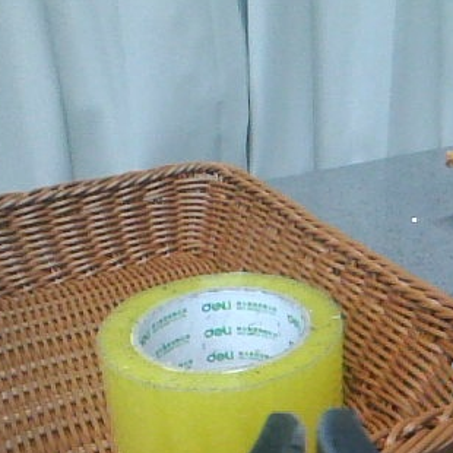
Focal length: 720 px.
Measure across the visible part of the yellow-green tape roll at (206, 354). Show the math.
Real size ≈ 10.1 cm
Edges: (106, 398), (342, 360)
Size in pixels = √((342 - 106)² + (398 - 360)²) = 239 px
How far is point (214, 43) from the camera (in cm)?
61.1
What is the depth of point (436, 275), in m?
0.511
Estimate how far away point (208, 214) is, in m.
0.512
